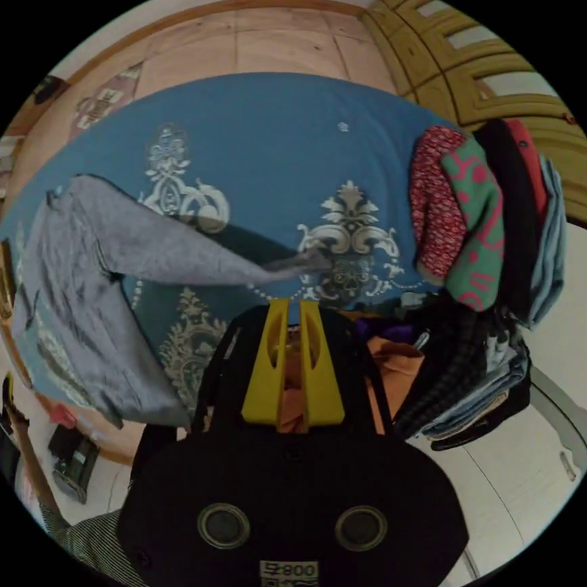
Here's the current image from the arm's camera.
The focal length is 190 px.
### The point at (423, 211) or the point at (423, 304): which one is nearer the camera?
The point at (423, 211) is closer.

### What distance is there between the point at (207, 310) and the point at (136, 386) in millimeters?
That's roughly 516 mm.

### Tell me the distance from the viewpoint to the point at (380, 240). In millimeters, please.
It's about 472 mm away.

